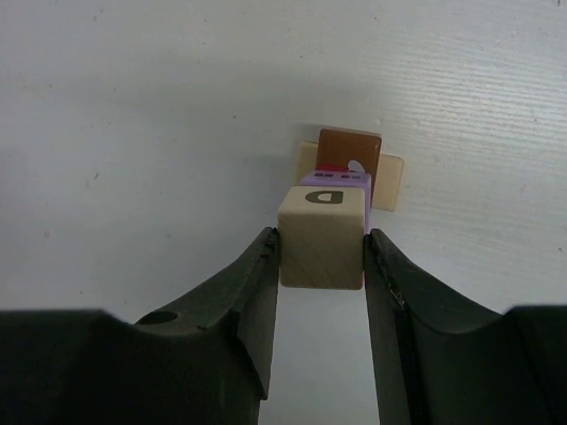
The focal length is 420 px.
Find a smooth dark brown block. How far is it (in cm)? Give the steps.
Location: (345, 151)
Edges: (318, 155), (377, 165)
Apparent span = sqrt((377 - 318)^2 + (165 - 155)^2) = 60 px
Real span: about 2.9 cm
Distance = focal length * real span / apparent span = 420 * 2.9 / 60 = 20.3 cm
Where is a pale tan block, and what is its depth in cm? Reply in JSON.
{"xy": [320, 234], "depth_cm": 14.3}
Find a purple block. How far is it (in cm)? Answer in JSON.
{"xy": [320, 178], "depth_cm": 18.5}
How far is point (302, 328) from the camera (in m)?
0.261
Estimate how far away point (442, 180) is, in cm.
23.8
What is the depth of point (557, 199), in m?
0.233
